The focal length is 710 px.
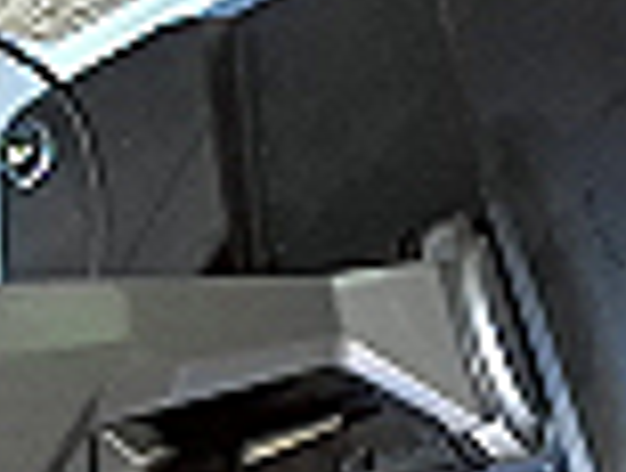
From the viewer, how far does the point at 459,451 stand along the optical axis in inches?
13.32

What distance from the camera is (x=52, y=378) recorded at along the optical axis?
149 millimetres

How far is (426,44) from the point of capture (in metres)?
0.49

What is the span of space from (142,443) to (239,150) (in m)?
0.28

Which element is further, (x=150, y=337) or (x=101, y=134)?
(x=101, y=134)

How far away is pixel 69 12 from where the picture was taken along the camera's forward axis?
2.686ft

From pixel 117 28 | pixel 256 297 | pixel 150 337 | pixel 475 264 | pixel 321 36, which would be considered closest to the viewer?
pixel 150 337

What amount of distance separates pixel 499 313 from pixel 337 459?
0.431ft

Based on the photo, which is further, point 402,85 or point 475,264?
point 402,85

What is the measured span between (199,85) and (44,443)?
0.44 meters

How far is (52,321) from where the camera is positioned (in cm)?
15.3

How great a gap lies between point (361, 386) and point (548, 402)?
0.428 feet

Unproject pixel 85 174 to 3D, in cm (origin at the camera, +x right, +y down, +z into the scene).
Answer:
(-17.9, -4.9, 58.8)

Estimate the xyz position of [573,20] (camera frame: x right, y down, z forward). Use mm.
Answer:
(156, -130, 407)

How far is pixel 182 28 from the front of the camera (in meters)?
0.57

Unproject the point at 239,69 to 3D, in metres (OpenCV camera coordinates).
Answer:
(-0.057, -0.133, 0.572)

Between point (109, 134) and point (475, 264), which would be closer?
point (475, 264)

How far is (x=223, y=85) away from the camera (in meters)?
0.56

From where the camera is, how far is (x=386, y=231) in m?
0.47

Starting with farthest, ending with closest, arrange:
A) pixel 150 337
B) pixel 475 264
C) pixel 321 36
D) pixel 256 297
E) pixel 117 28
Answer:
pixel 117 28 > pixel 321 36 > pixel 475 264 > pixel 256 297 > pixel 150 337

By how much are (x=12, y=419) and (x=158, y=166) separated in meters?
0.43

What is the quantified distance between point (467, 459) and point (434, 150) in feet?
0.68

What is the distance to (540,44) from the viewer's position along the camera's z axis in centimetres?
41.5
